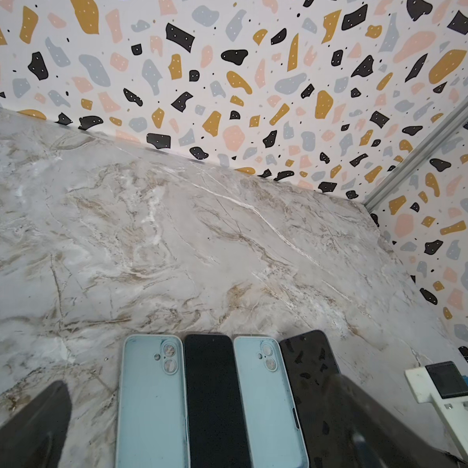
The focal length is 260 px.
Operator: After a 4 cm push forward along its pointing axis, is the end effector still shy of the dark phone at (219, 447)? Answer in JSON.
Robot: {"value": true}
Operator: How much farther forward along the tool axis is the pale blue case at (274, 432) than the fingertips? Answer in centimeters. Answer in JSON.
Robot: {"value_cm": 13.1}
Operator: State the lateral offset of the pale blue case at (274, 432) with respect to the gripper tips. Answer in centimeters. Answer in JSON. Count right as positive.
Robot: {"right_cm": 9.7}
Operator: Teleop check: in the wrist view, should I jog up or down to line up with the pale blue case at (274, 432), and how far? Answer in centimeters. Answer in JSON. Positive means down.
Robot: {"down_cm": 24.9}
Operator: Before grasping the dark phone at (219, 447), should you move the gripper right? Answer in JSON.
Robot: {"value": true}
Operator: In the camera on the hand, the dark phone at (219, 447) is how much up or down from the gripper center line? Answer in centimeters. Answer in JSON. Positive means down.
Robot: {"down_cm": 22.7}
